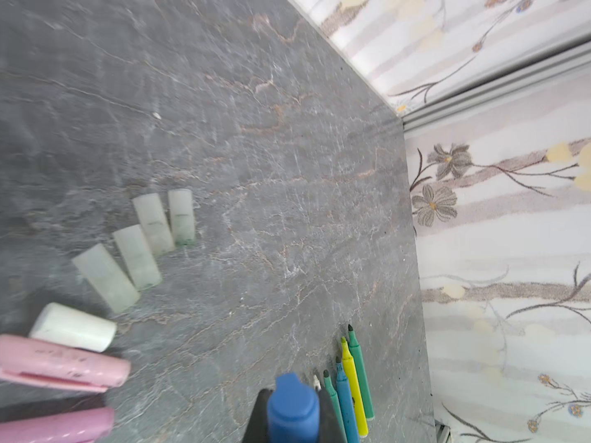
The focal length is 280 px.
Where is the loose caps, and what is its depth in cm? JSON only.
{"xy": [138, 257], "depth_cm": 16.2}
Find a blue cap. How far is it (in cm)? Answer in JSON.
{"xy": [293, 428], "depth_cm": 6.5}
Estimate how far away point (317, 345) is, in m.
0.308
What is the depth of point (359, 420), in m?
0.336
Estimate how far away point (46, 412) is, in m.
0.134
